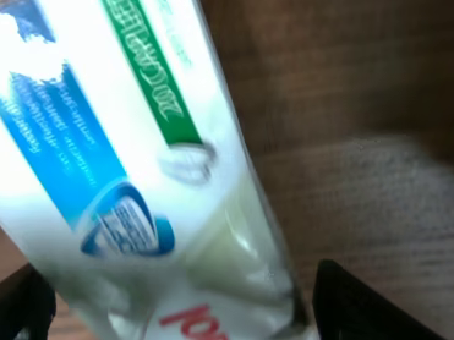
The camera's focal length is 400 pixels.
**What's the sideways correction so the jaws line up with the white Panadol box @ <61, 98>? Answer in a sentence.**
For the fingers to line up with the white Panadol box @ <61, 98>, the hand should shift 20 millimetres left.

